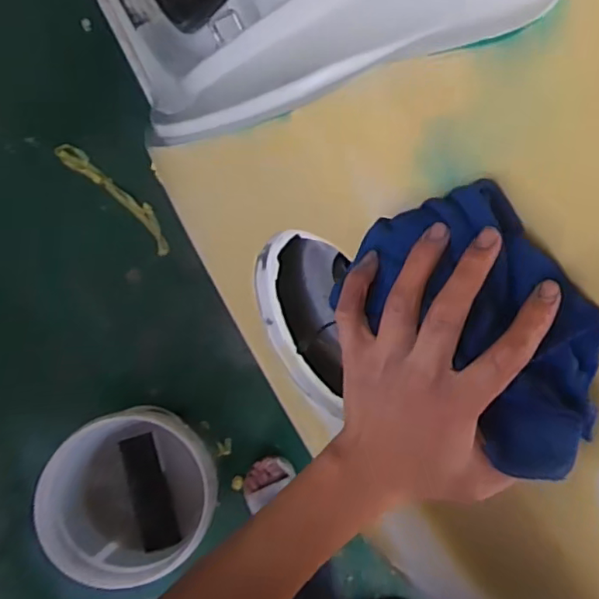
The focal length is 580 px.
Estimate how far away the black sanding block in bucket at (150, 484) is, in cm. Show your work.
Opposite edges: (133, 436), (164, 549)
Physical size ≈ 22.5 cm
Size in pixels = sqrt((164 - 133)^2 + (549 - 436)^2) = 117 px
Distance = focal length * physical size / size in pixels = 580 * 22.5 / 117 = 111.5 cm
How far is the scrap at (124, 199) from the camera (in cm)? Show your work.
Opposite edges: (60, 145), (170, 250)
Physical size ≈ 35.7 cm
Size in pixels = sqrt((170 - 60)^2 + (250 - 145)^2) = 152 px
Distance = focal length * physical size / size in pixels = 580 * 35.7 / 152 = 136.2 cm
